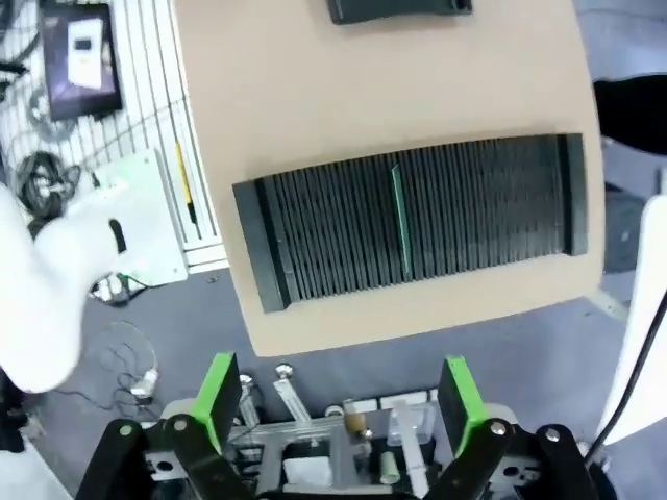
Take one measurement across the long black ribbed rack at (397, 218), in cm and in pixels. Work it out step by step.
Actual size ~ 17.7 cm
Opposite edges: (405, 150), (429, 278)
Apparent size = sqrt((429 - 405)**2 + (278 - 150)**2) = 130 px
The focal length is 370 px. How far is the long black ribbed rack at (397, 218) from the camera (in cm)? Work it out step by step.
Distance from the camera = focal length * actual size / apparent size = 370 * 17.7 / 130 = 50.4 cm
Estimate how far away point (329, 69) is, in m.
0.444
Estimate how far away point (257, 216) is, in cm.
45.7
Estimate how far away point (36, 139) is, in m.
0.573
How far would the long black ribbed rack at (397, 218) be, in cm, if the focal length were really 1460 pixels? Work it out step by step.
Distance from the camera = focal length * actual size / apparent size = 1460 * 17.7 / 130 = 198.8 cm
